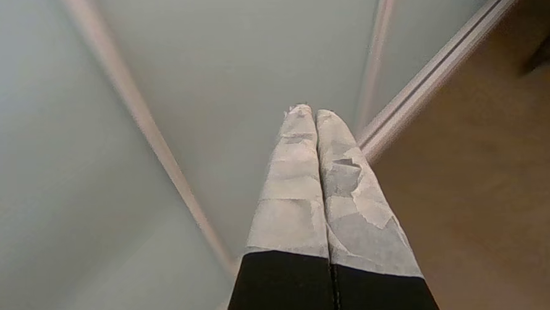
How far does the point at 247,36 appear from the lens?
15.58 inches

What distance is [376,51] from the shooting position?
0.652 metres

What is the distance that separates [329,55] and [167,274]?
0.377 meters

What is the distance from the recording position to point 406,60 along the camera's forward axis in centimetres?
80.6

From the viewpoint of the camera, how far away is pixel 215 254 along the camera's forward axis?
65.7 cm

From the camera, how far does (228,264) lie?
72.9 centimetres

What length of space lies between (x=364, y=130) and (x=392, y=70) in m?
0.146

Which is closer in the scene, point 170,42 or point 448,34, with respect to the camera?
point 170,42

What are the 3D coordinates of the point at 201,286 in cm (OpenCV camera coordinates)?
(-12.3, 21.9, 67.1)

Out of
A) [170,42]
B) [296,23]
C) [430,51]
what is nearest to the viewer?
[170,42]

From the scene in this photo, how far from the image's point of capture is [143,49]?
12.67 inches

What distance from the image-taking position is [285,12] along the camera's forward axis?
0.413m

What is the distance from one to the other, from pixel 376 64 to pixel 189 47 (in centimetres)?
42.9

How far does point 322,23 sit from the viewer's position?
478 mm

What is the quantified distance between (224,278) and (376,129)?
0.446 meters

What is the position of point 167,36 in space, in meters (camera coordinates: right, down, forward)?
(-0.090, -0.099, 0.330)

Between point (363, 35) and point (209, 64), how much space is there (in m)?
0.292

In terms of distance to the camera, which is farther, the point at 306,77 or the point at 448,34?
the point at 448,34

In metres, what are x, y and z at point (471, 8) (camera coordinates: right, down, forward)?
(0.475, -0.353, 0.943)

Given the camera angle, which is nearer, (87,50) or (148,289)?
(87,50)

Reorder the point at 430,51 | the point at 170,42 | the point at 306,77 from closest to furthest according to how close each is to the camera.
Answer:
the point at 170,42
the point at 306,77
the point at 430,51

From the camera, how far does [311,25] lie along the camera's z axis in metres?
0.461

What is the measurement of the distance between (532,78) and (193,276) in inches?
44.82
